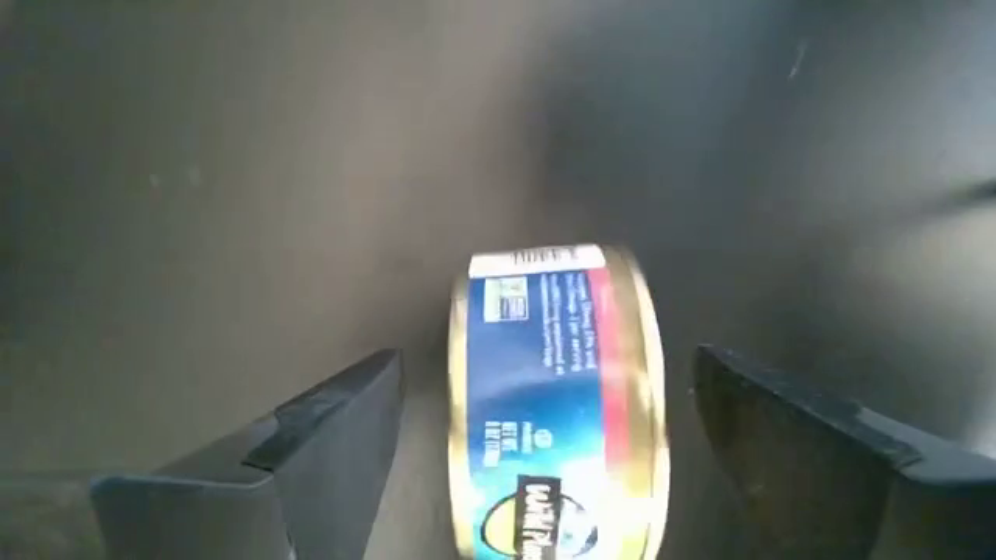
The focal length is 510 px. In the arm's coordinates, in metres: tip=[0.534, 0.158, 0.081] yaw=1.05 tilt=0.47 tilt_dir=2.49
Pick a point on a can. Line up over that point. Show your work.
Can: pixel (557, 434)
Going straight down, the gripper lands at: (554, 366)
Gap right in the picture ~ -0.002 m
Gap up in the picture ~ -0.013 m
Picture right, in the arm's axes = (cos(yaw), sin(yaw)) = (cos(1.05), sin(1.05)) = (0.498, 0.867)
Picture up, in the arm's axes = (-sin(yaw), cos(yaw)) = (-0.867, 0.498)
Move = gap right * picture right + gap up * picture up = -0.002 * (0.498, 0.867) + (-0.013) * (-0.867, 0.498) = (0.010, -0.008) m
New position = tip + move = (0.534, 0.158) + (0.010, -0.008) = (0.544, 0.150) m
Length of the move = sqrt(0.010**2 + (-0.008)**2) = 0.013 m
Lined up already (within 0.02 m)? 0.013 < 0.02, so yes
